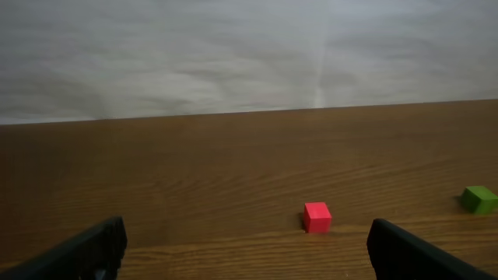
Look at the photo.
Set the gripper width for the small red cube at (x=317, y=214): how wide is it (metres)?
0.034 metres
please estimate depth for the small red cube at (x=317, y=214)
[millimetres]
308 millimetres
